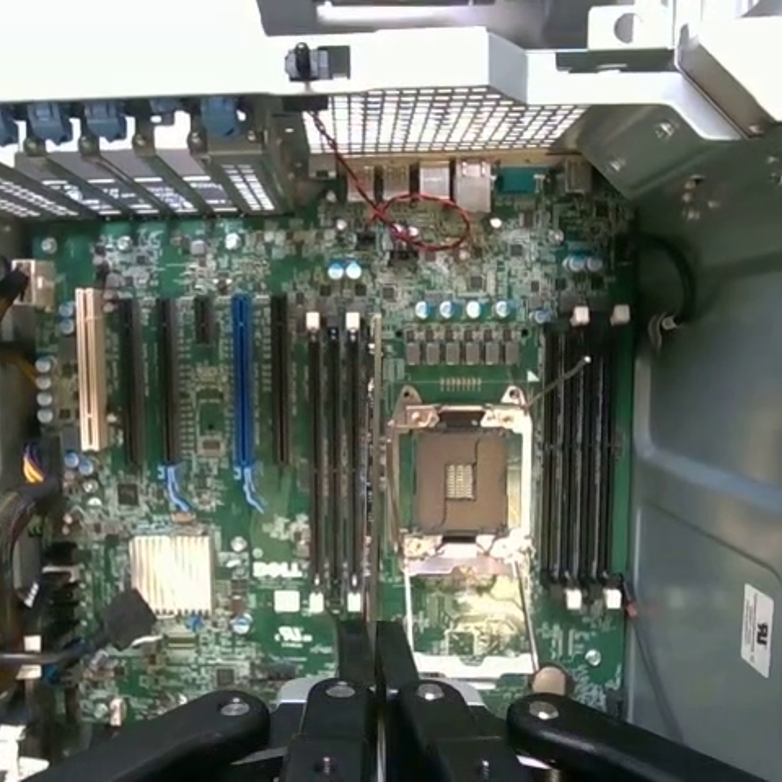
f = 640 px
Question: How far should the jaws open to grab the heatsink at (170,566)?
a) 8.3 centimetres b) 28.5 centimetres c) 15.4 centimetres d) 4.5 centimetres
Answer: d)

